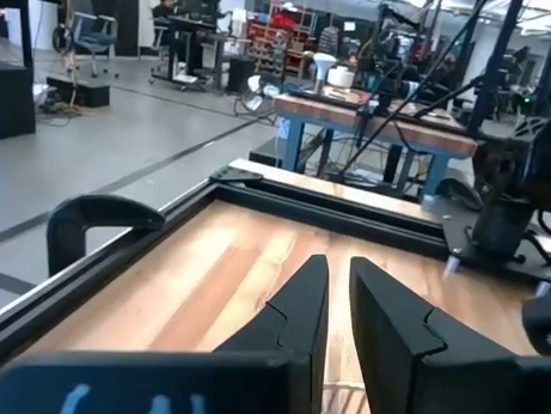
[request] The point at column 281, row 257 or the point at column 208, row 49: which one is nearer the camera?
[reply] point at column 281, row 257
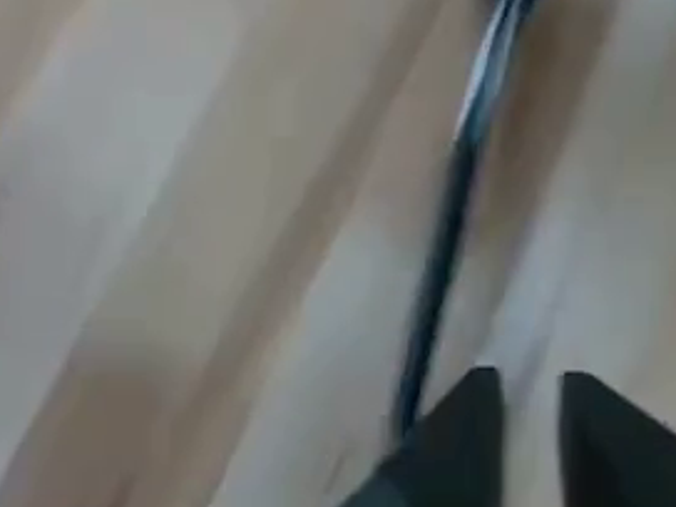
[request] The point at column 33, row 468 or the point at column 570, row 398: which one is nearer the camera?
[reply] point at column 570, row 398
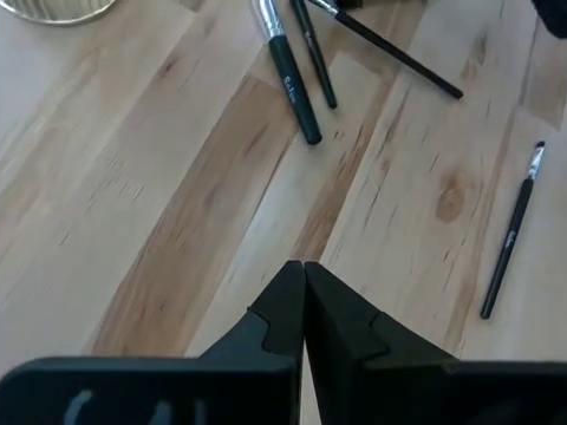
[request] The point at column 97, row 21 or the point at column 28, row 223: which one is nearer the camera?
[reply] point at column 28, row 223
